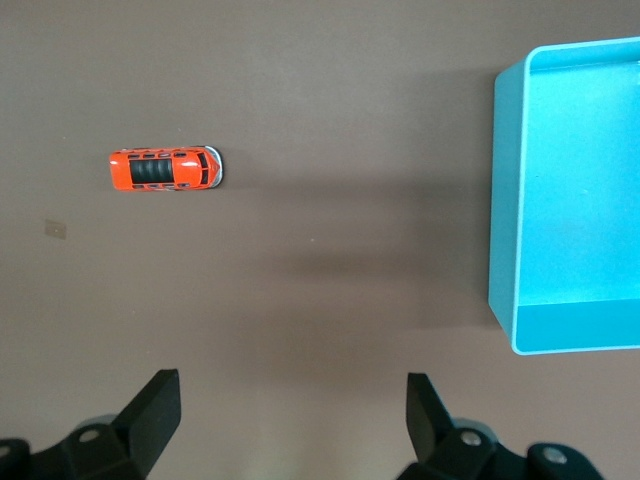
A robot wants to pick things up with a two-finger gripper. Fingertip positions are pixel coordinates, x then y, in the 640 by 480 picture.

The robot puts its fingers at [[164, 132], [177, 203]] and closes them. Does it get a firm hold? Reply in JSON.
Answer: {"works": true}

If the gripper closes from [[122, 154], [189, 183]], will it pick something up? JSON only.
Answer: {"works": false, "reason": "too_narrow"}

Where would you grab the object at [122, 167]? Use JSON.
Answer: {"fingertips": [[166, 140], [173, 196]]}

